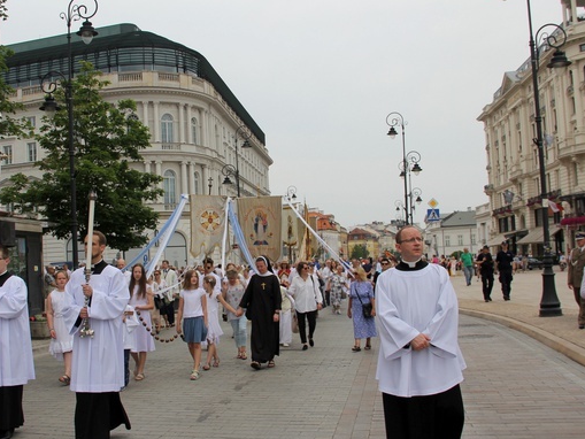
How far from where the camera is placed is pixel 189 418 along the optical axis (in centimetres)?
789

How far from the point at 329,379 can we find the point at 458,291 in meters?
24.3

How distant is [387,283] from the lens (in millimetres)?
5611

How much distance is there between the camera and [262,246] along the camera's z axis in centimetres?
2115

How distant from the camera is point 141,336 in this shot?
11.0 metres

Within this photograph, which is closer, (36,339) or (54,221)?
(36,339)

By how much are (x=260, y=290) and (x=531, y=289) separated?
69.6ft

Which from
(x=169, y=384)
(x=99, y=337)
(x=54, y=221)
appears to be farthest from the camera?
(x=54, y=221)

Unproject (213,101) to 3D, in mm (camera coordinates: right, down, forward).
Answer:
(-7408, -10973, 65627)

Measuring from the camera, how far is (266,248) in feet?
69.5

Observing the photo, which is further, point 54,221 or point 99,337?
point 54,221

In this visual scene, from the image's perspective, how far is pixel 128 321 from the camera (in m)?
10.7

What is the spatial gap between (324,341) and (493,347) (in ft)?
12.5

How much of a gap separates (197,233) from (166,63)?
47.2 m

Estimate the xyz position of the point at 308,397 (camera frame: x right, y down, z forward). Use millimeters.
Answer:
(201, 2263, 9021)

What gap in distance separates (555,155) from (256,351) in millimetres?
63947

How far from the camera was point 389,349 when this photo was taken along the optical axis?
5.46 m

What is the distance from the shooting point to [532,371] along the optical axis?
34.0ft

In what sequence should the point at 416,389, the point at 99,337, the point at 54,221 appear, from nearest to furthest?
the point at 416,389, the point at 99,337, the point at 54,221

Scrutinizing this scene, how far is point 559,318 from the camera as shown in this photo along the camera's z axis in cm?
1629

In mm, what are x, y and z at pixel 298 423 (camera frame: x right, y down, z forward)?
(58, 2160, 7486)

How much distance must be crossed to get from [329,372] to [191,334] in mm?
2295

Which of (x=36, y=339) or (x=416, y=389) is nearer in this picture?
(x=416, y=389)
